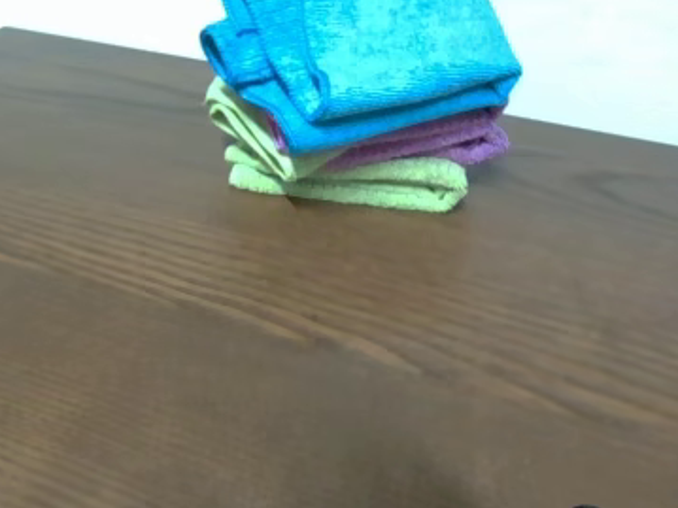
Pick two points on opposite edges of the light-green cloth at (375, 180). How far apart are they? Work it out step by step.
True span: about 16.0 cm
Opposite edges: (231, 172), (467, 186)
Span in pixels = sqrt((467 - 231)^2 + (186 - 172)^2) = 236 px
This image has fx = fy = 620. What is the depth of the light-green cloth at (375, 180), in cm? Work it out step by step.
Depth = focal length * true span / span in pixels = 620 * 16.0 / 236 = 42.0 cm
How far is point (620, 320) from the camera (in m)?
0.349
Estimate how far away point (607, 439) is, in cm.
28.5
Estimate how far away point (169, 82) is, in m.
0.578
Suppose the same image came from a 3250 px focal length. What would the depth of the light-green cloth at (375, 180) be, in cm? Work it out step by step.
Depth = focal length * true span / span in pixels = 3250 * 16.0 / 236 = 220.3 cm
